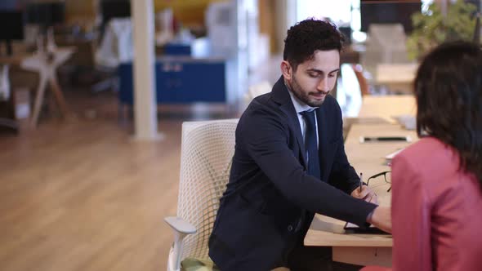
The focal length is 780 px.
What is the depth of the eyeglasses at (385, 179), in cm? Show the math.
Endpoints: (366, 182), (390, 182)
Real size ≈ 8.5 cm
Size in the image = 390 − 366 = 24 px
Depth = focal length × real size ÷ size in the image = 780 × 8.5 ÷ 24 = 276.2 cm
